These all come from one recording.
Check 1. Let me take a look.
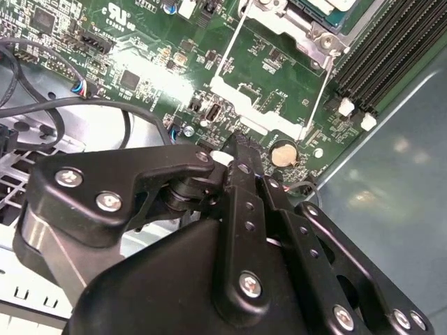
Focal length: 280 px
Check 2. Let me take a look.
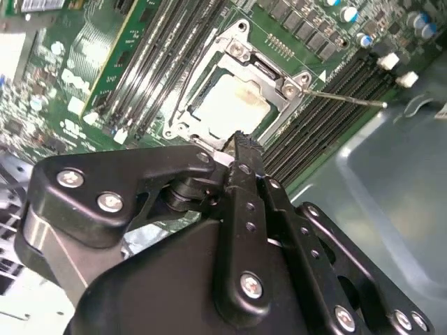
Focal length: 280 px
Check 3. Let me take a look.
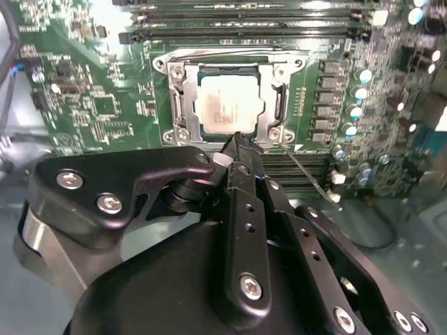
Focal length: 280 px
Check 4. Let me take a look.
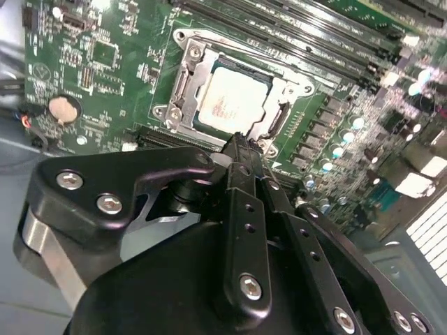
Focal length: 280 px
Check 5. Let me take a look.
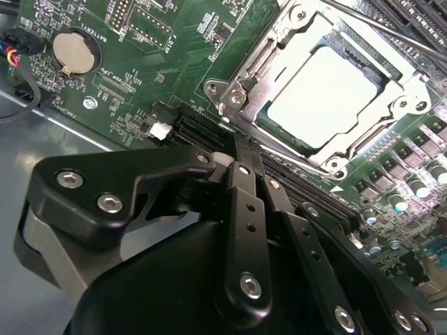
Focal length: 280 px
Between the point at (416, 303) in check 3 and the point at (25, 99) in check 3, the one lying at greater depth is the point at (25, 99) in check 3.
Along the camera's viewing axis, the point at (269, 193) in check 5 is twelve centimetres out.
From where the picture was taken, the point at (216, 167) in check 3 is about twelve centimetres away.
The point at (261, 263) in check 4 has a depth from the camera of seven centimetres.
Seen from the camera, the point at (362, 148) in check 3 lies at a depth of twenty-two centimetres.
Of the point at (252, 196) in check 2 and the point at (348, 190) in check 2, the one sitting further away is the point at (348, 190) in check 2.
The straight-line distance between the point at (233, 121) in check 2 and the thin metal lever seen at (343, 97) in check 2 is eight centimetres.
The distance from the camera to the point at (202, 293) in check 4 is six centimetres.
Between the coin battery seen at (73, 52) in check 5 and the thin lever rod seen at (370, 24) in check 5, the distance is fourteen centimetres.
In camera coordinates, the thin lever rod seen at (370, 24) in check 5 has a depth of twelve centimetres.
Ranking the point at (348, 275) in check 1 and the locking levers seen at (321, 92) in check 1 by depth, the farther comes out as the locking levers seen at (321, 92) in check 1.
